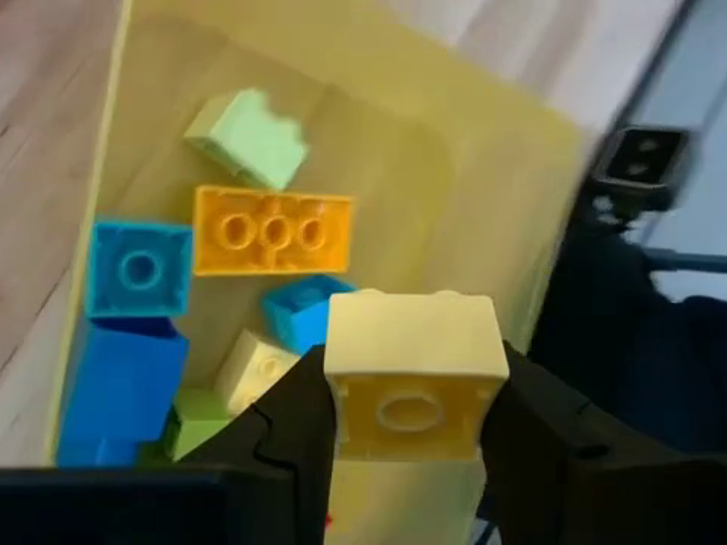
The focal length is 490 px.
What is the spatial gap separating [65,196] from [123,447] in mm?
90

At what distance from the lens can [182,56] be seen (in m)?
0.177

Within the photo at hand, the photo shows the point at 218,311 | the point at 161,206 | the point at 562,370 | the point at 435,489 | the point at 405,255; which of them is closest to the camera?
the point at 161,206

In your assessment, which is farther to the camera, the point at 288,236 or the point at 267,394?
the point at 288,236

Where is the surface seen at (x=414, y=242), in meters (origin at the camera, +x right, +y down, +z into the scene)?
(0.027, -0.016, 0.262)

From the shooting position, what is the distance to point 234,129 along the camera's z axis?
6.28 inches

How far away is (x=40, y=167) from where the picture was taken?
16.1 centimetres

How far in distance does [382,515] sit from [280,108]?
24.2cm

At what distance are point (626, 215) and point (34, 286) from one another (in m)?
0.324

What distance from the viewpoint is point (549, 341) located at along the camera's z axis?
356 mm

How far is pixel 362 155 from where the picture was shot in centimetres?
23.0

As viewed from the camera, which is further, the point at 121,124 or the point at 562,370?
the point at 562,370

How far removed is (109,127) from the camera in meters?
0.169

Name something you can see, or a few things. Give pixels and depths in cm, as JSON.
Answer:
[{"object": "orange brick", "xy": [273, 232], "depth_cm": 19.0}, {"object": "pale yellow brick", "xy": [409, 392], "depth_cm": 8.5}, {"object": "pale green brick", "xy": [249, 137], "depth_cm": 16.3}, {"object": "blue bricks", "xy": [137, 271], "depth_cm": 16.2}]

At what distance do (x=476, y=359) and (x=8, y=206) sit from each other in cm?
16.0

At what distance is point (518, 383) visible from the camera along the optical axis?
0.272ft

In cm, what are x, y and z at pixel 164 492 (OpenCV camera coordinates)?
(-1.5, 1.6, 3.5)

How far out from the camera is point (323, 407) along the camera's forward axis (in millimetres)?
80
